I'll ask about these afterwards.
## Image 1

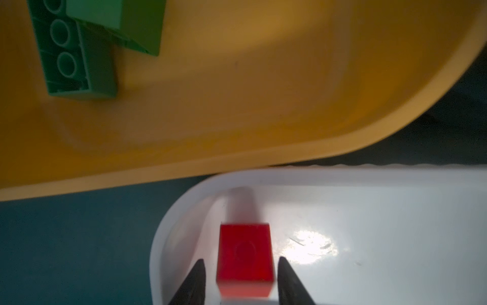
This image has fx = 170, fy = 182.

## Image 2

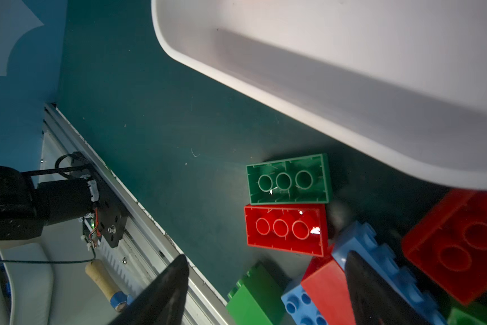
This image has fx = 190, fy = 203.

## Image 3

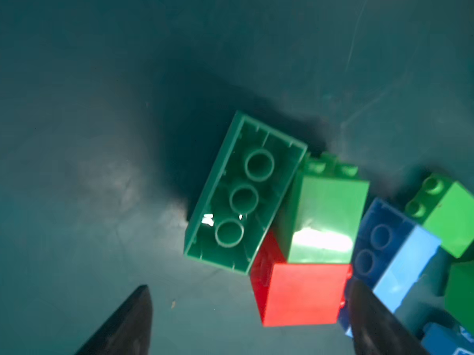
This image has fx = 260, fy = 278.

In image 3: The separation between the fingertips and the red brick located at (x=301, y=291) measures 0.038 meters.
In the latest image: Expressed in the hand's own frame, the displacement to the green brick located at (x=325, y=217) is 0.034 meters right, 0.009 meters up and 0.027 meters forward.
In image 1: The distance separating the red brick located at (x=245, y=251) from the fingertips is 0.008 meters.
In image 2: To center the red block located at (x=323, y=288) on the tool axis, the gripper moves 0.041 meters right and 0.042 meters down.
